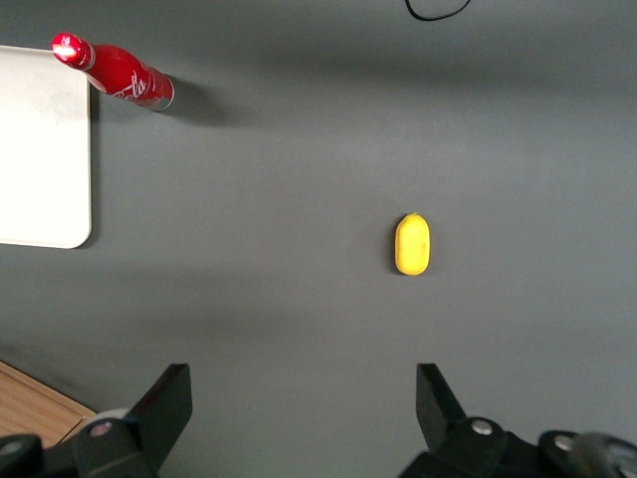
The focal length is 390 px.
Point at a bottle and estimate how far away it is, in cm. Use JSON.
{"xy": [111, 69], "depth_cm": 39.0}
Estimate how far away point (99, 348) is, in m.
0.576
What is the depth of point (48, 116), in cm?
52.1
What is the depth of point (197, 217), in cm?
55.0
